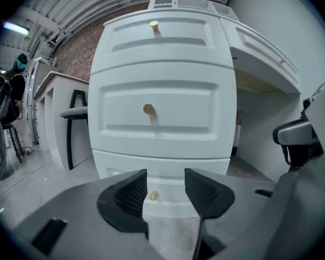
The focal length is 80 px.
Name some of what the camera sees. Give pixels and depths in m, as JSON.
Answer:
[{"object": "bottom knob", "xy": [153, 196], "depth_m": 0.195}]

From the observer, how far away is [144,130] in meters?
0.179

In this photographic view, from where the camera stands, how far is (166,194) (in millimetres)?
206

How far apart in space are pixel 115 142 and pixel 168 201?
23.1 cm

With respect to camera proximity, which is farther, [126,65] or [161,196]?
[161,196]

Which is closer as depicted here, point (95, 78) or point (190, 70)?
point (190, 70)

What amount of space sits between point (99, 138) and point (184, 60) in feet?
0.904

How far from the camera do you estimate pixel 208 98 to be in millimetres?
150

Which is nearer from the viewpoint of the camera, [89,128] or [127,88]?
[127,88]

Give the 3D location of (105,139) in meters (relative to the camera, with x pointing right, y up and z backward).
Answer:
(-0.147, -0.026, -0.194)

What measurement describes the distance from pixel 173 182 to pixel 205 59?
0.989 ft

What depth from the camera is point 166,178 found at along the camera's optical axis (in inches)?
7.72

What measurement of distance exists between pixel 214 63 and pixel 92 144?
0.372m

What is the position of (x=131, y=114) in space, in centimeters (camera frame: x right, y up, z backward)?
(-6.8, 3.4, -17.5)

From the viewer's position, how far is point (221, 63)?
0.131 metres

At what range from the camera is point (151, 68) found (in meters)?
0.153

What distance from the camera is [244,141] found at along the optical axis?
24.71 inches

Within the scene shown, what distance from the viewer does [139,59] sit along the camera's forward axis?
15.2cm
